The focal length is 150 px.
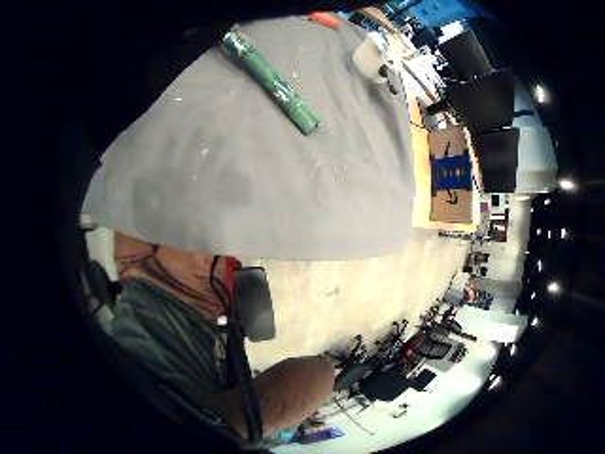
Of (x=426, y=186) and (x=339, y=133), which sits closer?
(x=339, y=133)

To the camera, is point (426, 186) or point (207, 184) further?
point (426, 186)

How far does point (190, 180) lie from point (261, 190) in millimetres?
93

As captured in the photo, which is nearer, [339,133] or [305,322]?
[339,133]

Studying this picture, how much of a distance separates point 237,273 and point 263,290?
83 millimetres

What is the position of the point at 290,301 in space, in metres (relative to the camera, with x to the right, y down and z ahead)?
(-0.122, 0.758, 1.033)

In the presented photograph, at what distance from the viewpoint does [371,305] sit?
143.2cm

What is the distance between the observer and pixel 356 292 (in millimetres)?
1320

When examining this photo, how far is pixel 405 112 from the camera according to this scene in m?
0.345

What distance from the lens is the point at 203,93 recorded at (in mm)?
147

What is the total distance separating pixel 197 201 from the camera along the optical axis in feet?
0.495

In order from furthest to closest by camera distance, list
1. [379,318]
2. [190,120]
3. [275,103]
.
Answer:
[379,318]
[275,103]
[190,120]

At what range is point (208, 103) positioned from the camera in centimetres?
15.2

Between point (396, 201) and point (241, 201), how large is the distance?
0.332 metres

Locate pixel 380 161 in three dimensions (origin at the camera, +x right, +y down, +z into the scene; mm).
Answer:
(167, -100, 294)

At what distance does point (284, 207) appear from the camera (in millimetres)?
199

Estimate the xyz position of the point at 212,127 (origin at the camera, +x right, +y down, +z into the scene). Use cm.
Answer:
(-12.3, -10.5, 15.8)

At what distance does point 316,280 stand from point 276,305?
14.87 inches

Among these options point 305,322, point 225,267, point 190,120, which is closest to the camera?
point 190,120

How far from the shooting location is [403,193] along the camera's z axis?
333mm

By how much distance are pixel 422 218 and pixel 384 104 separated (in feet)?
1.315

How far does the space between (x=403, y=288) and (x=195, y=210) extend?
100.56 inches

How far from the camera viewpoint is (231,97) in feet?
0.548
